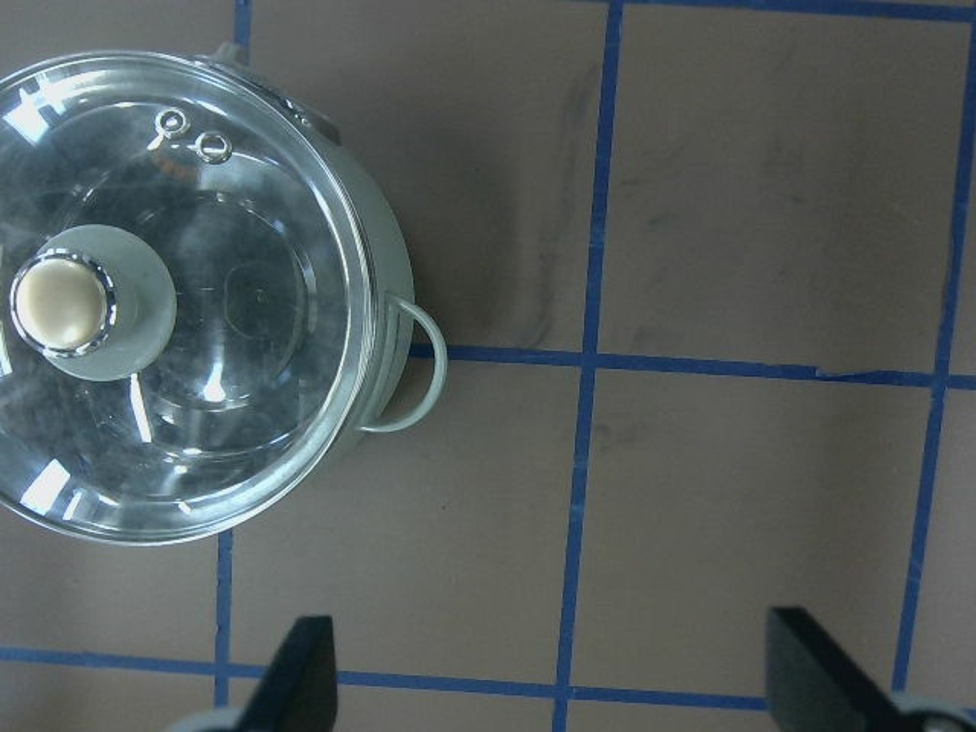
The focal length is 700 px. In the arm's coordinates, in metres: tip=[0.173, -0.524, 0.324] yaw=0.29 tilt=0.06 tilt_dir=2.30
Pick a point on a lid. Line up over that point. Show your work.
Lid: pixel (171, 304)
Where the gripper would land: (523, 432)
Offset right in the picture: about -0.157 m
Offset up in the picture: about 0.082 m
Picture right, in the arm's axes = (cos(yaw), sin(yaw)) = (cos(0.29), sin(0.29)) = (0.958, 0.286)
Picture up, in the arm's axes = (-sin(yaw), cos(yaw)) = (-0.286, 0.958)
Move = offset right * picture right + offset up * picture up = -0.157 * (0.958, 0.286) + 0.082 * (-0.286, 0.958) = (-0.174, 0.034) m
New position = tip + move = (0.173, -0.524) + (-0.174, 0.034) = (-0.001, -0.490) m
Distance to move = sqrt((-0.174)^2 + 0.034^2) = 0.177 m
Lined up to begin with (within 0.02 m)? 0.177 >= 0.02, so no
